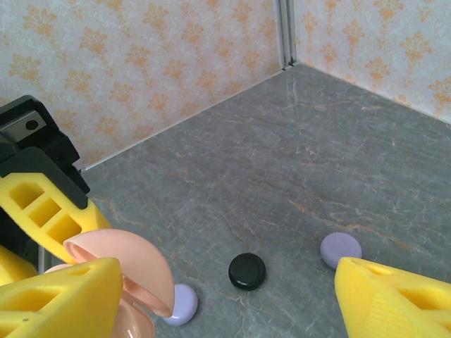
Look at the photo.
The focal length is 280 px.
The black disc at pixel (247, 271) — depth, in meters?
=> 0.35 meters
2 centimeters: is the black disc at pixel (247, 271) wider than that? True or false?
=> true
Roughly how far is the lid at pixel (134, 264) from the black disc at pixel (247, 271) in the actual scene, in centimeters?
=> 28 centimeters
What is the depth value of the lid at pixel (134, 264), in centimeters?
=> 10 centimeters
